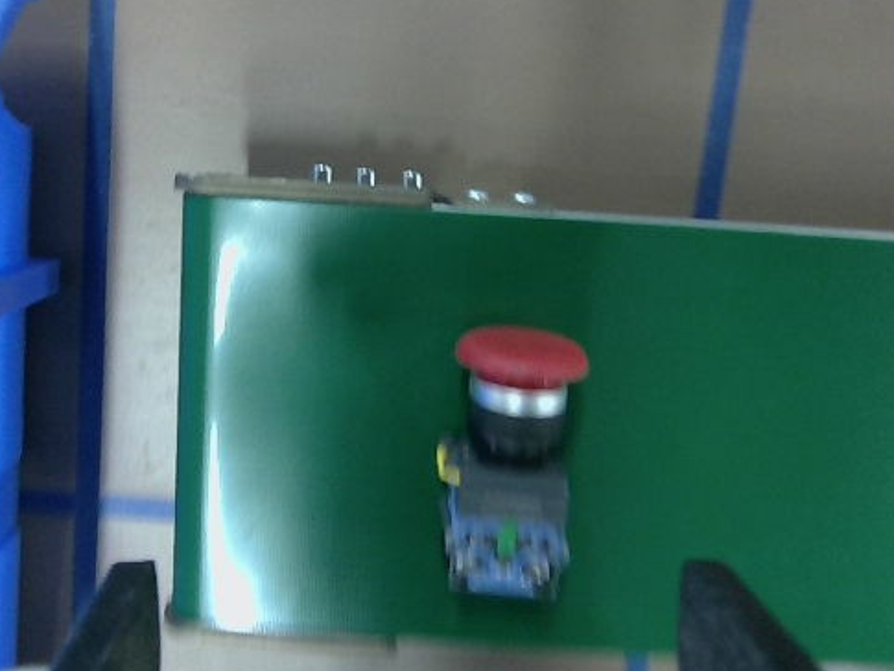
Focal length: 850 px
Getting the TCP in line with the red button takes 3.7 cm to the right and 1.8 cm up.
Looking through the camera, the red button is about 26.7 cm away.
